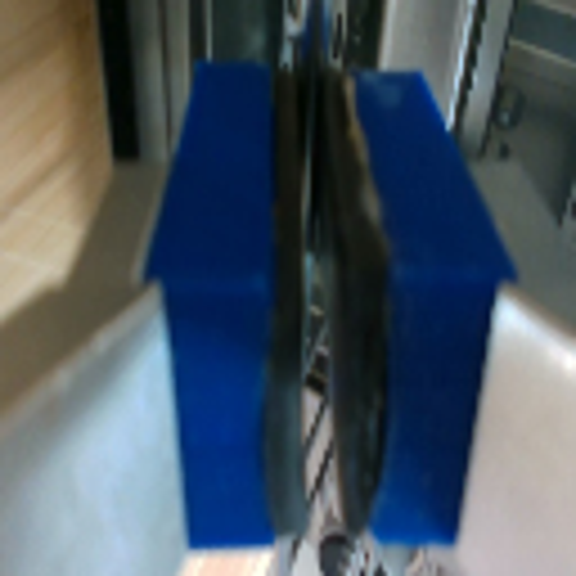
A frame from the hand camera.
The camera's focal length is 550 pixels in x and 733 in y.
the depth at the surface at [528, 87]?
Answer:
About 31.8 centimeters.
How far is the surface at [92, 96] from me, looking through this camera?
Answer:
About 19.2 centimeters.
